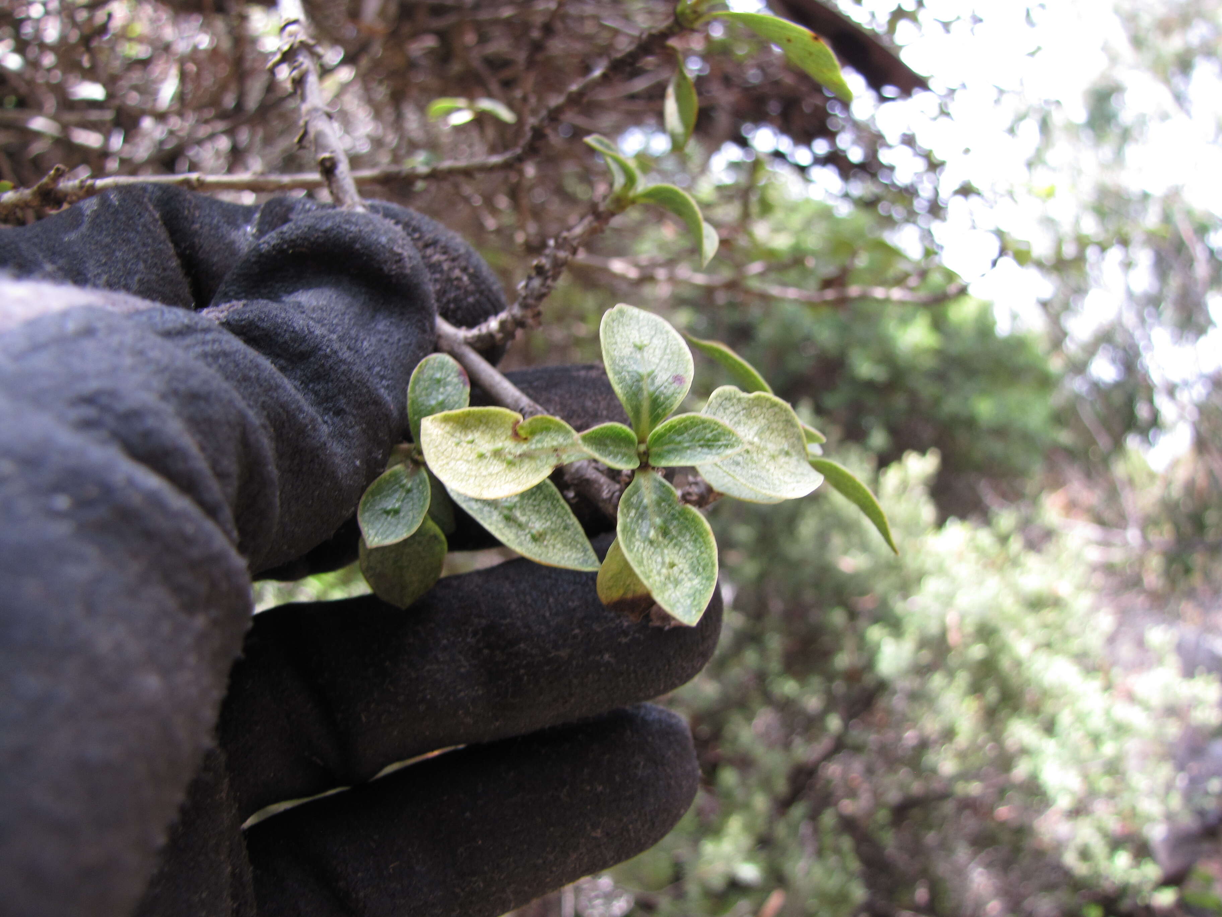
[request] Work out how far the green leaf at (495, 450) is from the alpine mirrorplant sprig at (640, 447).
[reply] Approximately 0.7 inches
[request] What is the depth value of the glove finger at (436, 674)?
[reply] Approximately 5.6 inches
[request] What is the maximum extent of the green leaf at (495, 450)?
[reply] Approximately 0.7 inches
